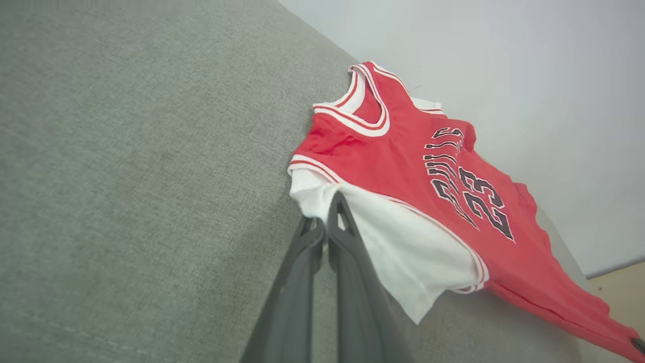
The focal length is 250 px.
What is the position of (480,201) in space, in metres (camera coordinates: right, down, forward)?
(0.207, 0.011, 0.317)

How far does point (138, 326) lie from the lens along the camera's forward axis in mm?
107

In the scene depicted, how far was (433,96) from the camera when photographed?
24.91 inches

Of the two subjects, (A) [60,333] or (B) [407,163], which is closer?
(A) [60,333]

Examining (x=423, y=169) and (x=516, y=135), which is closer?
(x=423, y=169)

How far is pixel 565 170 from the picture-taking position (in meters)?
0.72

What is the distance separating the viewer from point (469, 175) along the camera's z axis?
1.134 ft

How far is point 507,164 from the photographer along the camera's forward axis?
2.427ft

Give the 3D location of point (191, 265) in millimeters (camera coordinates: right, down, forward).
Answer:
(-70, 39, 128)

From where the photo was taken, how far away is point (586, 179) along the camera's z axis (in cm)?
73.3

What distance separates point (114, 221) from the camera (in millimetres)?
119

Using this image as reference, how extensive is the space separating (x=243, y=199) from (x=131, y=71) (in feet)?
0.38

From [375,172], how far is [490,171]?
287mm

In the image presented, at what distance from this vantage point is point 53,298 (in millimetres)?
96

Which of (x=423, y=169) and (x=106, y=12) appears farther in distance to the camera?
(x=423, y=169)

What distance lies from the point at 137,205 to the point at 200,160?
0.04 m

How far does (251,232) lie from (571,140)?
921 mm

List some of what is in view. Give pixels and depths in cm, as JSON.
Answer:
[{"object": "jersey", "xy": [428, 161], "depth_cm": 28.2}]
